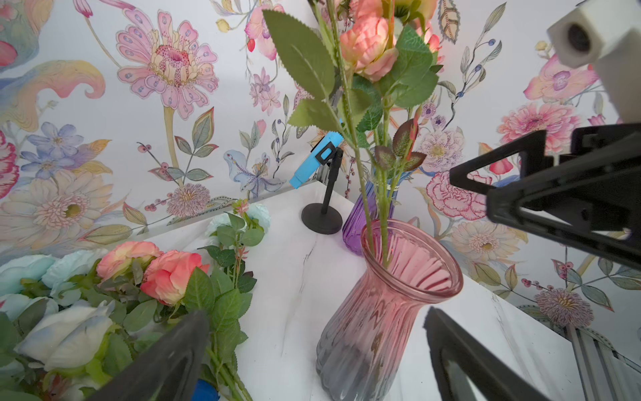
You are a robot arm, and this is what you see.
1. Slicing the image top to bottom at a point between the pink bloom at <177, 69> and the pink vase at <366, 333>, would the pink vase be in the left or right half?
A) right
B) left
A
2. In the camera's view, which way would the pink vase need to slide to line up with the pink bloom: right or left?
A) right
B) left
B
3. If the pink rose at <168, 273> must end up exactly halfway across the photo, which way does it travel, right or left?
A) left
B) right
B
